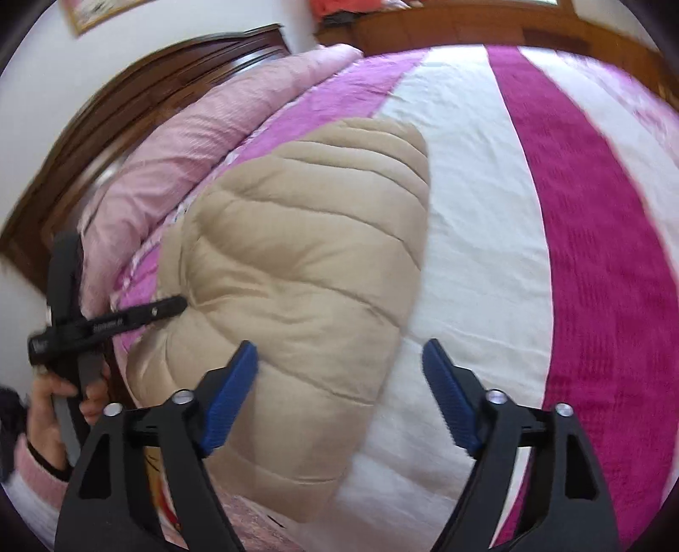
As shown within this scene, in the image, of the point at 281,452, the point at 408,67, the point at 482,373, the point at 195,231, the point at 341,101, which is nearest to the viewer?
the point at 281,452

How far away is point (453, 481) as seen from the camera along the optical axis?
0.107 metres

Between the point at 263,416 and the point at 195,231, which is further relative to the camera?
the point at 195,231

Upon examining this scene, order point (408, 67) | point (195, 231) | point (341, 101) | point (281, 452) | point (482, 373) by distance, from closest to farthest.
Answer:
point (281, 452) → point (482, 373) → point (195, 231) → point (341, 101) → point (408, 67)

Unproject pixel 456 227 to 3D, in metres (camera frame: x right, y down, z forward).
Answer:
(0.113, -0.048, 0.228)

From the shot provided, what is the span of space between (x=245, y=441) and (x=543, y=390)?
181 mm

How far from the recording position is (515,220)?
0.203 meters

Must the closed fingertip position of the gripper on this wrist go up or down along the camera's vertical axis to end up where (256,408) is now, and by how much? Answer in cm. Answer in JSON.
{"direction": "down", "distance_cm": 2.8}

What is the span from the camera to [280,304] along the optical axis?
0.466 ft

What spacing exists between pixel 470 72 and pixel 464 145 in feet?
1.717

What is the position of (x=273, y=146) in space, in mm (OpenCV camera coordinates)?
(-162, -334, 594)

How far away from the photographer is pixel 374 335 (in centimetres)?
13.7

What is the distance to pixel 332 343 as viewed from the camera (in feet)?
0.415

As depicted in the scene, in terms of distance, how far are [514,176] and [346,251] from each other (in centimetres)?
23.9

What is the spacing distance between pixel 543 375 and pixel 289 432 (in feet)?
0.522

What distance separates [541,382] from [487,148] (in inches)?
11.72

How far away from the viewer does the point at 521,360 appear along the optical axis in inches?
5.35

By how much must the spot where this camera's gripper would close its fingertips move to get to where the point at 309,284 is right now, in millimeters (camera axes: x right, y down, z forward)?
(-17, -33, 15)

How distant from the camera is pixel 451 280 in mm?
195

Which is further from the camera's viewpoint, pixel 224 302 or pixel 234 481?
pixel 224 302

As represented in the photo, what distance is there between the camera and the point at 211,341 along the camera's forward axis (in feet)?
0.469

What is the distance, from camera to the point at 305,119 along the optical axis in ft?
2.088

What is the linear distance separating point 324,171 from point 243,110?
75.9 centimetres

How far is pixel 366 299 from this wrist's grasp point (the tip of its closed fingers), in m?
0.031

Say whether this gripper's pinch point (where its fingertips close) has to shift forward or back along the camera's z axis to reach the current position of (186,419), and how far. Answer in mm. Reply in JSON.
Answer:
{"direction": "back", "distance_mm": 69}

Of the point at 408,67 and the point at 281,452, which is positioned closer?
the point at 281,452

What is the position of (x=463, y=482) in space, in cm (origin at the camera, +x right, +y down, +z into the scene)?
(7.2, 11.8, 10.3)
